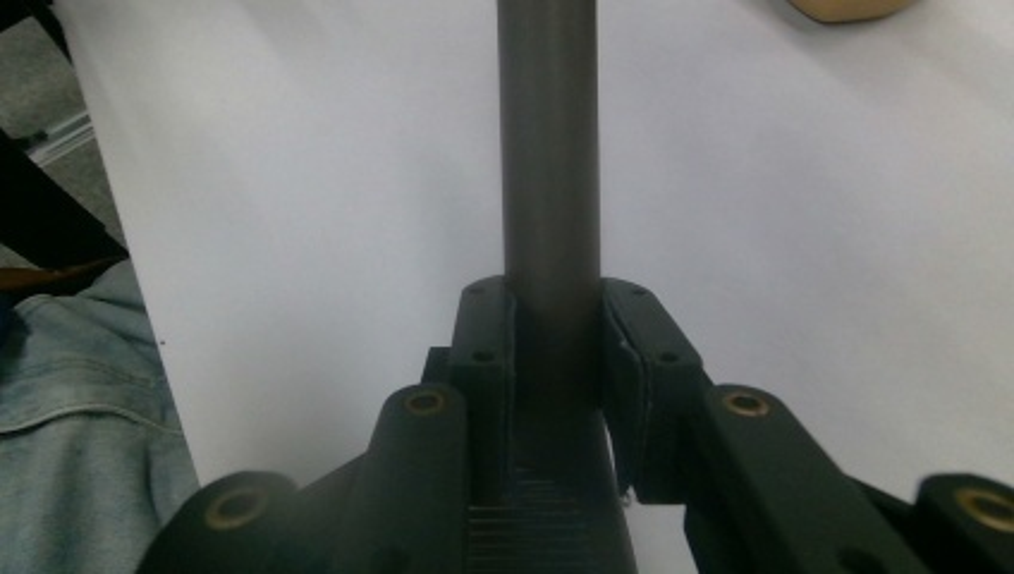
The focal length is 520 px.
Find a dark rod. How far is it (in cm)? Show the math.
Position in the image: (546, 27)
Endpoints: (506, 205), (597, 202)
Size in the image = √((597 - 506)² + (205 - 202)²) = 91 px
Physical size ≈ 1.4 cm
Depth = focal length · physical size / size in the image = 520 · 1.4 / 91 = 8.0 cm
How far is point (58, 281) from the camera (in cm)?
39.4
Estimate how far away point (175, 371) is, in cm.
20.2
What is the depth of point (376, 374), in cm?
19.4
